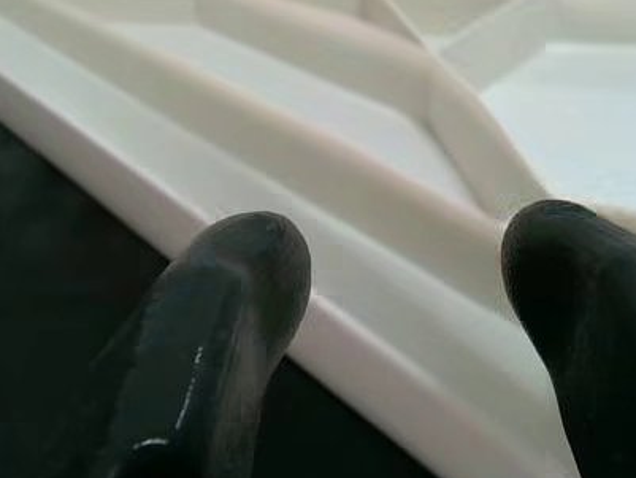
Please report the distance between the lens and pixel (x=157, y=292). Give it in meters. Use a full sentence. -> The depth of pixel (x=157, y=292) is 0.072 m.
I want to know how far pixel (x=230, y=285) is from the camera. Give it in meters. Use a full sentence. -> The distance from the camera to pixel (x=230, y=285) is 0.073 m.
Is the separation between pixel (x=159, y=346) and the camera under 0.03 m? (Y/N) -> N
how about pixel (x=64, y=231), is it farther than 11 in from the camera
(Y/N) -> N
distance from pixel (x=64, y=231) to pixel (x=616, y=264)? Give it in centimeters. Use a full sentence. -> Measured in 3D, the distance from pixel (x=64, y=231) to pixel (x=616, y=264) is 17.9 cm.
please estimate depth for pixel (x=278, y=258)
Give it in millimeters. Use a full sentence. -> In camera coordinates, pixel (x=278, y=258) has a depth of 89 mm.
